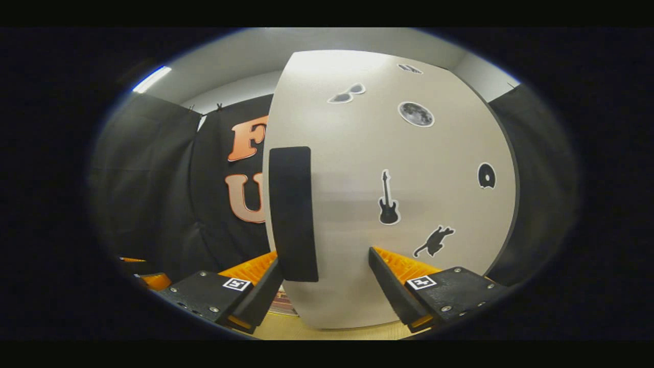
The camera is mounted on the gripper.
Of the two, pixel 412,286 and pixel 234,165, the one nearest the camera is pixel 412,286.
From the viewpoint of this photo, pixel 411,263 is 100 millimeters away.
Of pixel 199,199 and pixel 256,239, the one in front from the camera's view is pixel 199,199.
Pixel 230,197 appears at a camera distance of 600 millimeters.
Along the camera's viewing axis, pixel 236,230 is 613 millimeters out.
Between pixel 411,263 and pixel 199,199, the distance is 757 millimeters.
